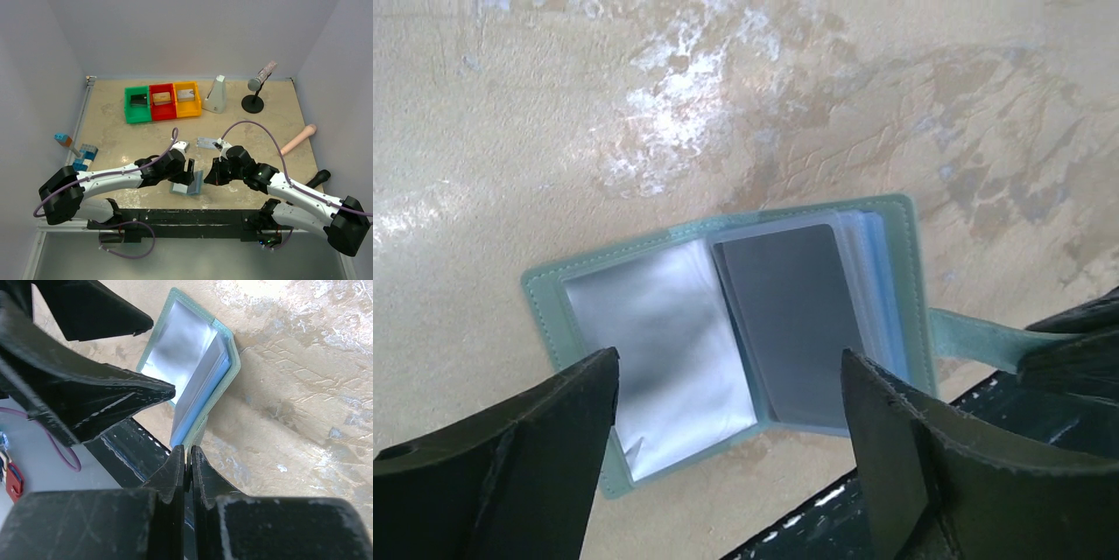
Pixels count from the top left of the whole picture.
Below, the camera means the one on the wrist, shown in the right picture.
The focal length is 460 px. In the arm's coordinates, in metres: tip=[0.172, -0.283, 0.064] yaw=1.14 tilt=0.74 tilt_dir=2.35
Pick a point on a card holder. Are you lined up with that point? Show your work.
Card holder: pixel (554, 305)
Where the gripper would land, going straight down: (697, 324)
Gap right in the picture ≈ -0.056 m
Gap up in the picture ≈ 0.011 m
Picture right, in the arm's axes = (cos(yaw), sin(yaw)) = (cos(1.14), sin(1.14)) = (0.418, 0.909)
Picture up, in the arm's axes = (-sin(yaw), cos(yaw)) = (-0.909, 0.418)
Move = gap right × picture right + gap up × picture up = -0.056 × (0.418, 0.909) + 0.011 × (-0.909, 0.418) = (-0.033, -0.046) m
New position = tip + move = (0.172, -0.283) + (-0.033, -0.046) = (0.139, -0.329) m
Length of the move = √((-0.033)² + (-0.046)²) = 0.057 m
Lined up (within 0.02 m)? 0.057 ≥ 0.02, so no
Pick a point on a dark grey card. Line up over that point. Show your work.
Dark grey card: pixel (793, 327)
Where the gripper would land, going straight down: (697, 324)
Gap right in the picture ≈ 0.030 m
Gap up in the picture ≈ 0.004 m
Picture right, in the arm's axes = (cos(yaw), sin(yaw)) = (cos(1.14), sin(1.14)) = (0.418, 0.909)
Picture up, in the arm's axes = (-sin(yaw), cos(yaw)) = (-0.909, 0.418)
Move = gap right × picture right + gap up × picture up = 0.030 × (0.418, 0.909) + 0.004 × (-0.909, 0.418) = (0.009, 0.029) m
New position = tip + move = (0.172, -0.283) + (0.009, 0.029) = (0.181, -0.254) m
Length of the move = √(0.009² + 0.029²) = 0.030 m
Lined up before moving (within 0.02 m)? 0.030 ≥ 0.02, so no
